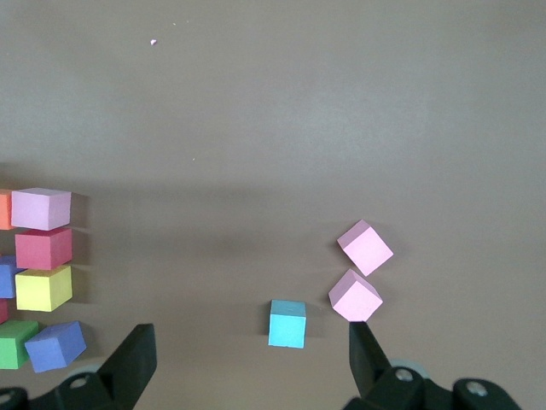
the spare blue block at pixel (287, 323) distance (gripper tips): 42.5 centimeters
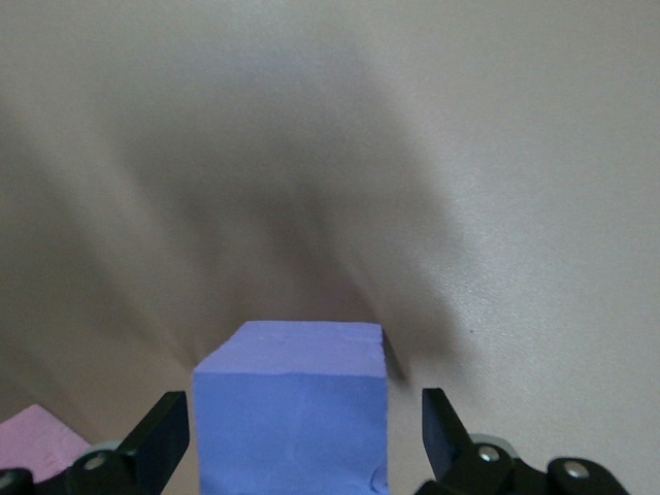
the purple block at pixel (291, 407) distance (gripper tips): 4.6 centimeters
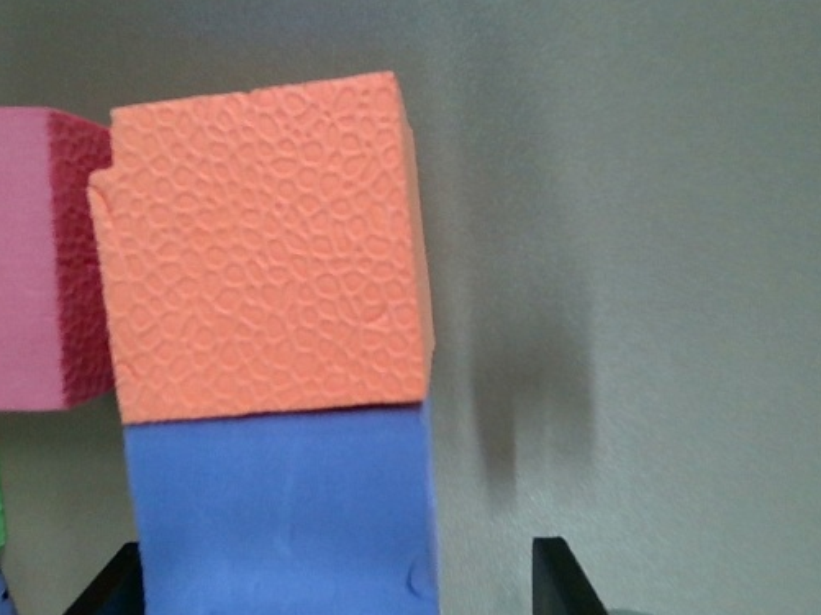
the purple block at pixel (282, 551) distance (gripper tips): 4.6 centimeters
